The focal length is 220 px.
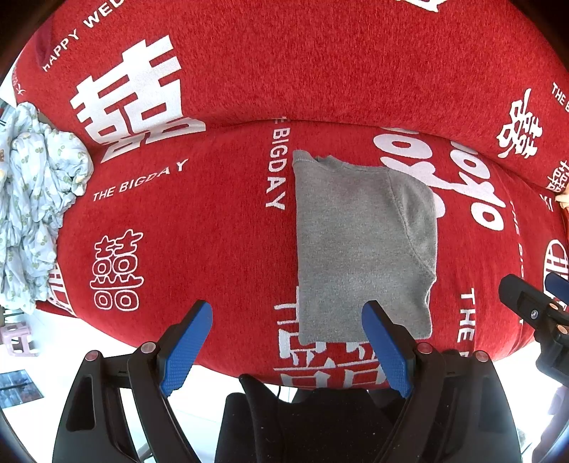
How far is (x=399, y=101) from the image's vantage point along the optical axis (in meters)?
0.310

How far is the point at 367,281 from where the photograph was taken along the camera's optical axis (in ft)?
0.955

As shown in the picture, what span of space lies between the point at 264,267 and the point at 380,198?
0.221 meters

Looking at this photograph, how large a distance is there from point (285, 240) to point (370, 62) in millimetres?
345

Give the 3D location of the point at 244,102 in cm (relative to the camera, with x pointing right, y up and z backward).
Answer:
(-8.1, 27.5, -37.4)

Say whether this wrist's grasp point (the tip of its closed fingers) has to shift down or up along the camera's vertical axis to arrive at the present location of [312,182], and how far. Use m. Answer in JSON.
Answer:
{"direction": "up", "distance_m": 0.128}

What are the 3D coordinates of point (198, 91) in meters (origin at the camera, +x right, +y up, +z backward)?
(-0.174, 0.297, -0.342)

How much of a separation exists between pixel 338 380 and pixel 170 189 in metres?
0.511

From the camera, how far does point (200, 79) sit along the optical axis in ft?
1.040

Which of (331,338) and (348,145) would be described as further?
(348,145)

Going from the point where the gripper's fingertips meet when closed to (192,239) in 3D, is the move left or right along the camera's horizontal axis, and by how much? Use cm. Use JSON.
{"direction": "left", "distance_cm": 17.7}

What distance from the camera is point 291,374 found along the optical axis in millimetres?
343

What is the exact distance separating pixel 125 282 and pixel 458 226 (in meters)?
0.707

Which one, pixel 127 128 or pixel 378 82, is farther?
pixel 127 128

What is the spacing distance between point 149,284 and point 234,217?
227mm

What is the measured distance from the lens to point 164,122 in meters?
0.409

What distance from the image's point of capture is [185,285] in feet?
1.235

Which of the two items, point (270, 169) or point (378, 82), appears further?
point (270, 169)

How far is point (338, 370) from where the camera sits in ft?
1.074

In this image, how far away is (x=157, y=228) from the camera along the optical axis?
0.403 metres

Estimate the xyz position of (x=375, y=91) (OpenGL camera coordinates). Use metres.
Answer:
(0.163, 0.266, -0.304)

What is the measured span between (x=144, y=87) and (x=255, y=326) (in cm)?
54.6

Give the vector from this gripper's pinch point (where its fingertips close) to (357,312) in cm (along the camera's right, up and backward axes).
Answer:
(10.2, -6.7, -15.7)

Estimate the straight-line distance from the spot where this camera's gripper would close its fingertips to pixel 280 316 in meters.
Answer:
0.232

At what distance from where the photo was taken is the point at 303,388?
1.171 ft
